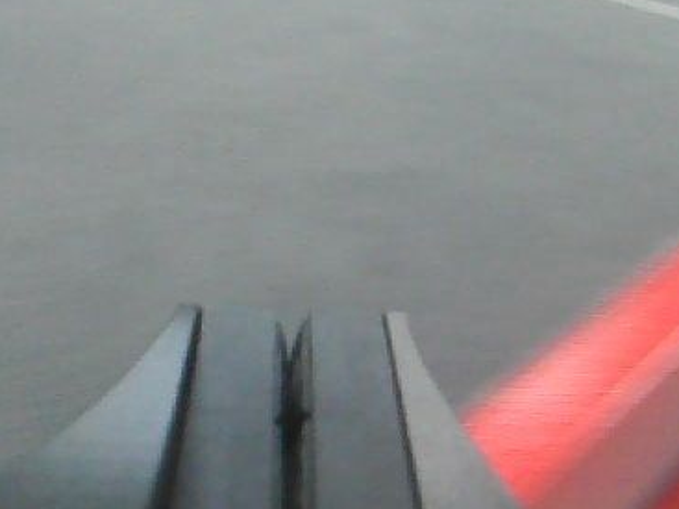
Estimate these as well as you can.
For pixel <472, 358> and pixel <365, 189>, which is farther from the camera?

Pixel <365, 189>, by depth.

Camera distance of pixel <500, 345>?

0.343 metres from the camera.

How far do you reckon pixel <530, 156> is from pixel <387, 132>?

About 0.076 metres.

